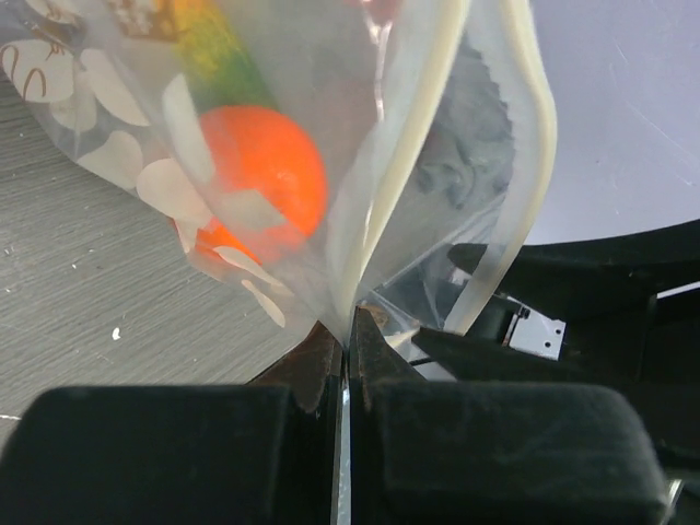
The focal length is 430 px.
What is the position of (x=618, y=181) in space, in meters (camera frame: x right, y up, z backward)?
(0.401, 0.125, -0.636)

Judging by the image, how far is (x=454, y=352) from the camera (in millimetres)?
184

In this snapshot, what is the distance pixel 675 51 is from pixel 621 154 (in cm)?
13.8

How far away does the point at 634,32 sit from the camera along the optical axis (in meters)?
0.542

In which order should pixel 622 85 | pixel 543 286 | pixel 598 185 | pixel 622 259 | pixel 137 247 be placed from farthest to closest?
1. pixel 598 185
2. pixel 622 85
3. pixel 137 247
4. pixel 543 286
5. pixel 622 259

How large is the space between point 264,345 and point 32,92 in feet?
0.862

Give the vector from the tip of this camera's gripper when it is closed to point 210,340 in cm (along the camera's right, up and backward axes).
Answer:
(-11.4, -4.6, -20.6)

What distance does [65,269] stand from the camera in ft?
0.840

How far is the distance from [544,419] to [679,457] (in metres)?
0.149

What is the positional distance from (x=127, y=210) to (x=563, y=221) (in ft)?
2.217

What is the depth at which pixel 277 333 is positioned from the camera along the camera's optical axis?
1.359ft

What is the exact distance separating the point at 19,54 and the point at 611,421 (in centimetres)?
27.9

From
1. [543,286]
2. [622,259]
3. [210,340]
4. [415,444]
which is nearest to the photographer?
[415,444]

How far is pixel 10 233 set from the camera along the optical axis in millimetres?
230

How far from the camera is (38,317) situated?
0.253m

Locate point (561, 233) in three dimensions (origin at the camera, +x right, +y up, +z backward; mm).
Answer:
(365, 54, -738)

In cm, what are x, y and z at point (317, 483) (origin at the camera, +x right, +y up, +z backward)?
(-0.5, -3.2, -6.2)

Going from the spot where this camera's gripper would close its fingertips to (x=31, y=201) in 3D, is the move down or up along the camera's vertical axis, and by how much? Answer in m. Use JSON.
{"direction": "up", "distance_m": 0.051}

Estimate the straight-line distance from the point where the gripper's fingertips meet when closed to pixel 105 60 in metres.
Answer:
0.185

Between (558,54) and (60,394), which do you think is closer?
(60,394)

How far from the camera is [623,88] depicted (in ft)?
1.890

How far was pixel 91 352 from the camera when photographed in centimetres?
28.3

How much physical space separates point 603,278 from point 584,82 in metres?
0.538

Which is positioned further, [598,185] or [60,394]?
[598,185]

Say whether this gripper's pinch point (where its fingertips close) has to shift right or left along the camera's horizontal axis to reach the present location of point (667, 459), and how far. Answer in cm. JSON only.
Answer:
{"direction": "right", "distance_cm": 10.9}

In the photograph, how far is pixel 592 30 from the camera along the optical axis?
56.8 centimetres
